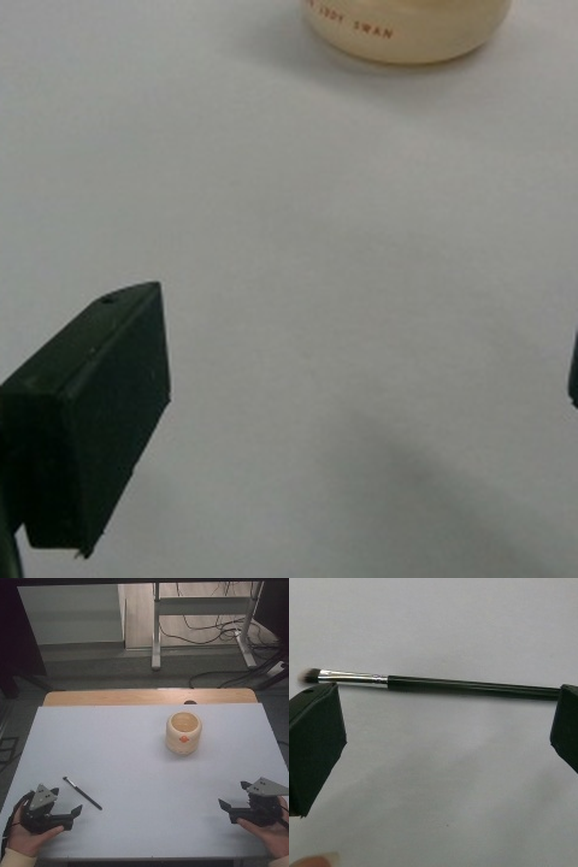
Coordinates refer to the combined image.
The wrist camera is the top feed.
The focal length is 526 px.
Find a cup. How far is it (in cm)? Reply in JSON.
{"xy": [410, 32], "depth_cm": 22.7}
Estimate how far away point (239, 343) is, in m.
0.162
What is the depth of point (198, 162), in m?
0.209
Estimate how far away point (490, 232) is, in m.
0.188
